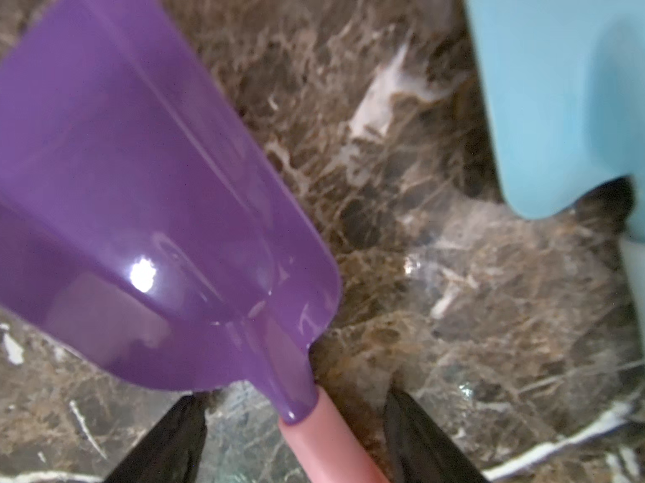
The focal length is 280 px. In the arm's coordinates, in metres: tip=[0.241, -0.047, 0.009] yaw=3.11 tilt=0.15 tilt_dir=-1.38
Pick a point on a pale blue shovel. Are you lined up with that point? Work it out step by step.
Pale blue shovel: pixel (590, 108)
Where the gripper would land: (296, 408)
Error right in the image ≈ 0.058 m
Error up in the image ≈ 0.085 m
Image right, in the arm's axes = (cos(yaw), sin(yaw)) = (cos(3.11), sin(3.11)) = (-1.000, 0.032)
Image up, in the arm's axes = (-sin(yaw), cos(yaw)) = (-0.032, -1.000)
Move = error right * image right + error up * image up = 0.058 * (-1.000, 0.032) + 0.085 * (-0.032, -1.000) = (-0.061, -0.083) m
Target = tip + move = (0.241, -0.047) + (-0.061, -0.083) = (0.180, -0.130) m
Distance to move = sqrt((-0.061)^2 + (-0.083)^2) = 0.103 m
Lined up (within 0.02 m)? 0.103 >= 0.02, so no
